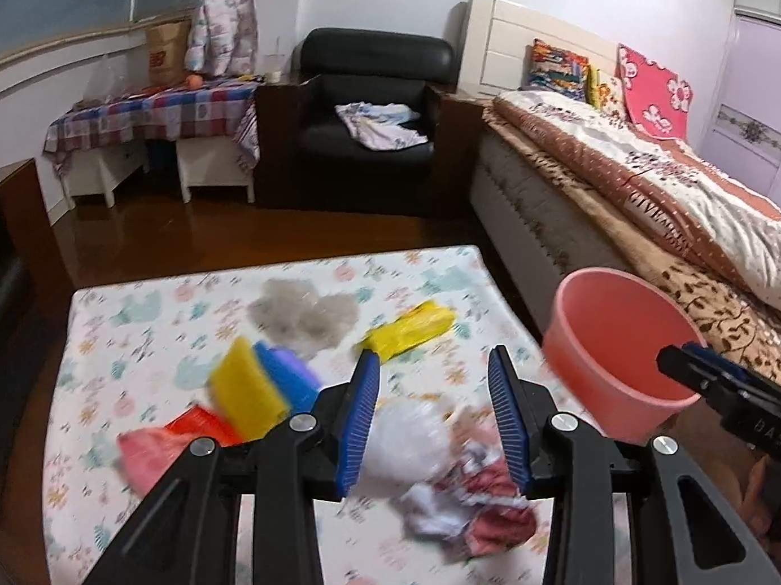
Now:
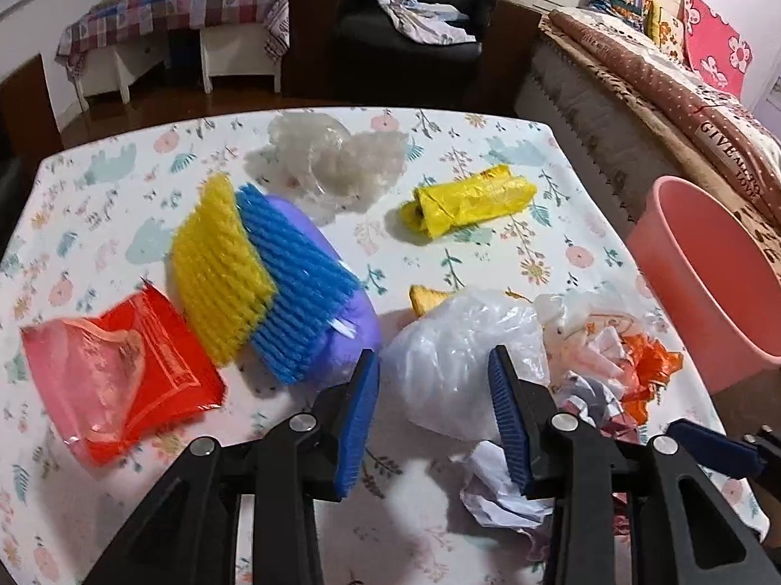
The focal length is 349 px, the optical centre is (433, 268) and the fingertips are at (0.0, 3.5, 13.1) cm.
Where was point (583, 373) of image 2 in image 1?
[480, 441]
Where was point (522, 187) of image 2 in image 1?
[442, 318]
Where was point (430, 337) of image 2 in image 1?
[382, 427]
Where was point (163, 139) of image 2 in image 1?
[181, 290]
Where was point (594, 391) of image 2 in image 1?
[479, 453]
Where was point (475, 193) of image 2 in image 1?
[408, 329]
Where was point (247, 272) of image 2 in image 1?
[270, 399]
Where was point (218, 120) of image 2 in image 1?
[222, 275]
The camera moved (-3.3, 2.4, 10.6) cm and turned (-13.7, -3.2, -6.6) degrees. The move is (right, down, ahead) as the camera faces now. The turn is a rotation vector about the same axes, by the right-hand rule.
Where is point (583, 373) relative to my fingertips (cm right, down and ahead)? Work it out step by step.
Match in image 1: (480, 441)
Lens distortion: too large to triangulate
Estimated depth: about 14.1 cm
Right of the camera: about 6.7 cm
Down from the camera: about 4.7 cm
From the fingertips = (right, down, depth) - fingertips = (6.7, 4.7, 14.1) - (0.0, 3.5, 13.1) = (6.7, 1.2, 1.0) cm
If I closed now, would that point be between the fingertips? no
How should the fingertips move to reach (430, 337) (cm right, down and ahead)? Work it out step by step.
Match in image 1: (382, 427)
Lens distortion: too large to triangulate
Estimated depth: about 11.8 cm
Right of the camera = (x - centre x) * depth / focal length = (430 - 433) * 11.8 / 349 = -0.1 cm
Down from the camera = (y - centre y) * depth / focal length = (337 - 268) * 11.8 / 349 = 2.3 cm
From the fingertips = (right, down, depth) - fingertips = (-0.1, 2.3, 11.8) - (0.0, 3.5, 13.1) = (-0.1, -1.2, -1.3) cm
If I closed now, would that point be between the fingertips? maybe
